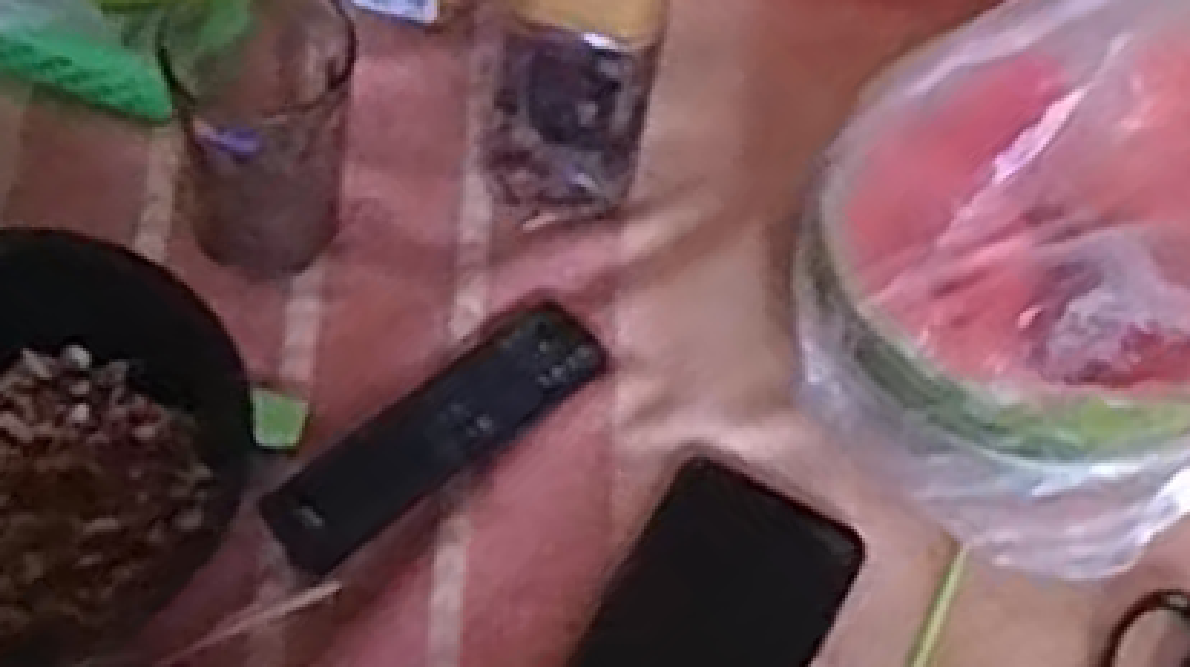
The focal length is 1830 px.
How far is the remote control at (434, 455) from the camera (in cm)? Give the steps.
Edge pixels: (281, 551), (583, 323)
True size across the line of sight: about 14.5 cm
Size in the image = sqrt((583 - 281)^2 + (551 - 323)^2) = 378 px
Distance = focal length * true size / size in the image = 1830 * 14.5 / 378 = 70.2 cm
